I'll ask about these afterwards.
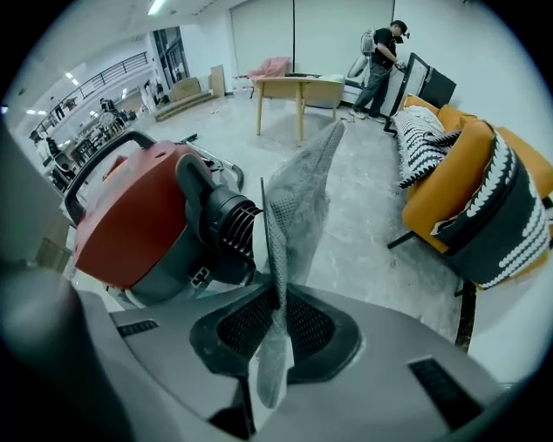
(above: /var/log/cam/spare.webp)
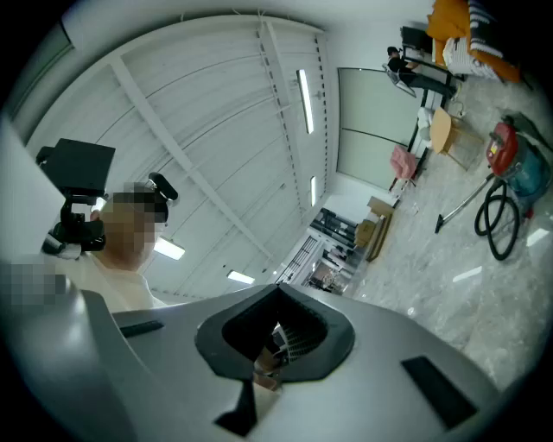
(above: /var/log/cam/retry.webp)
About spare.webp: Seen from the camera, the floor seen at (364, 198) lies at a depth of 62.9 centimetres.
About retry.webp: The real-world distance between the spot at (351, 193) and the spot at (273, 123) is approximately 409.4 centimetres.
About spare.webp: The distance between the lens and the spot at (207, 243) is 12.2 centimetres.
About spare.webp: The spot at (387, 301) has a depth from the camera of 36.8 centimetres.
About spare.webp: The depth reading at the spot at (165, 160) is 9.0 centimetres.
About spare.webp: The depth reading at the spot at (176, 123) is 175.8 centimetres.
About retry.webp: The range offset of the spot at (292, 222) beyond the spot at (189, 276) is 210.3 centimetres.
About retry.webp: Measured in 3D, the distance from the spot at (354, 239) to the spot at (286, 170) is 441.7 centimetres.
